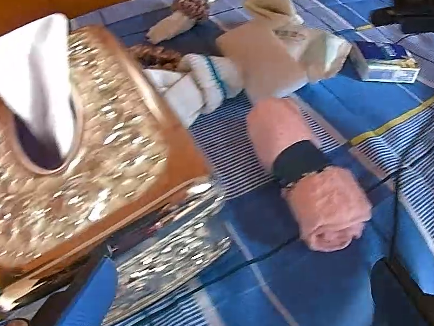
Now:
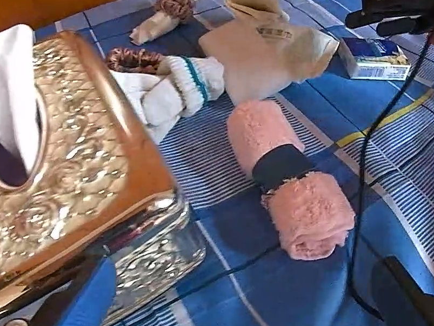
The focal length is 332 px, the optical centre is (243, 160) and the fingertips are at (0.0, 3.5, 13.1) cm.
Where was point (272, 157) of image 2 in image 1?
[290, 153]
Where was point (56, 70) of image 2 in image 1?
[88, 61]
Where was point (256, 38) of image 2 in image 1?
[273, 39]
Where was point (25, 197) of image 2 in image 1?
[61, 181]
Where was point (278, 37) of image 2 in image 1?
[293, 38]
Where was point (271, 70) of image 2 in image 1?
[286, 71]
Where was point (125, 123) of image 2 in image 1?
[161, 112]
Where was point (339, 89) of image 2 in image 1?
[351, 90]
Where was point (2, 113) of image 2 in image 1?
[36, 99]
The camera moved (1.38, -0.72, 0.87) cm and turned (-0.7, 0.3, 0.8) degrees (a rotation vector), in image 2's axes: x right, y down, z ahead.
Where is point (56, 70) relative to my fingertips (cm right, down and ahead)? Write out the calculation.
In image 1: (88, 61)
Lens distortion: too large to triangulate
Depth by eye: about 16.2 cm
Right of the camera: about -10.6 cm
Down from the camera: about -5.1 cm
From the fingertips = (right, down, depth) - fingertips = (-10.6, -5.1, 16.2) - (0.0, 3.5, 13.1) = (-10.6, -8.6, 3.1) cm
Would closing now pinch that exact spot? no
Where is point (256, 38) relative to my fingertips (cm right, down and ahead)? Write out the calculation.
In image 1: (273, 39)
Lens distortion: small
Without the rotation = (273, 39) rotated by (0.7, -0.3, -0.8) degrees = (270, 34)
Parallax in x = 270 - 256 = 14 px
Pixels from centre = 270 - 243 = 27 px
Depth = (focal length * move right - pixels from centre * move ahead) / parallax = (332 * 1.38 - 27 * 0.87) / 14 = (458.16 - 23.49) / 14 = 434.67 / 14 = 31.0 cm
Right of the camera: about 1.4 cm
Down from the camera: about -12.0 cm
From the fingertips = (right, down, depth) - fingertips = (1.4, -12.0, 31.0) - (0.0, 3.5, 13.1) = (1.4, -15.5, 17.9) cm
Would closing now pinch that exact spot? no
